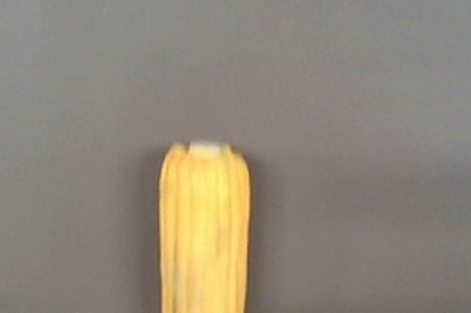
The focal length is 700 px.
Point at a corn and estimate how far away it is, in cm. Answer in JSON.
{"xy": [203, 281], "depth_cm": 37.8}
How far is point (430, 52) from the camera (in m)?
0.394
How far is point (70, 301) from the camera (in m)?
0.427
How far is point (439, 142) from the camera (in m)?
0.407
